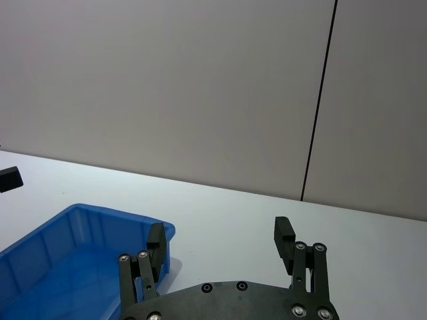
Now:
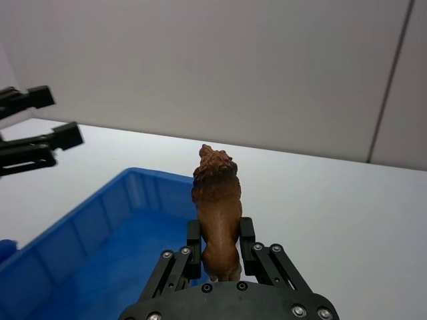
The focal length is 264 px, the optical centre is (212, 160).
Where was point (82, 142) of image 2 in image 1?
[22, 185]
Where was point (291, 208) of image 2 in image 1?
[228, 243]
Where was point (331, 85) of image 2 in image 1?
[267, 132]
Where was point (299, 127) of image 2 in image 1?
[242, 167]
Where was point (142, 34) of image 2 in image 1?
[100, 77]
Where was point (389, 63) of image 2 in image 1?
[310, 118]
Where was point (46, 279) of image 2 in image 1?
out of view
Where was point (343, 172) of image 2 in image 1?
[278, 209]
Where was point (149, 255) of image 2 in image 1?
[88, 291]
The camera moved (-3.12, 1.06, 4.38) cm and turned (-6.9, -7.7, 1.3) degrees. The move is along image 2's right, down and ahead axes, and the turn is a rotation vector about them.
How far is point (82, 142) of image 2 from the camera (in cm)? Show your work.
Match in image 1: (22, 185)
Lens distortion: small
With the camera's turn undone = (22, 185) rotated by (6.9, 7.7, -1.3) degrees = (72, 156)
Shift in y = 156 - 142 = 14 px
Pixels from centre = 156 - 160 = -4 px
Depth = (focal length * move down - pixels from centre * move ahead) / shift = (264 * 1.06 - (-4) * 4.38) / 14 = (279.84 - (-17.52)) / 14 = 297.36 / 14 = 21.2 cm
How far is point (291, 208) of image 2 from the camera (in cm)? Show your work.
Match in image 1: (228, 243)
Lens distortion: small
With the camera's turn undone = (228, 243) rotated by (6.9, 7.7, -1.3) degrees = (265, 209)
Shift in x = 265 - 291 = -26 px
Pixels from centre = 265 - 212 = 53 px
Depth = (focal length * move right - pixels from centre * move ahead) / shift = (264 * (-3.12) - 53 * 4.38) / (-26) = (-823.68 - 232.14) / (-26) = -1055.82 / (-26) = 40.6 cm
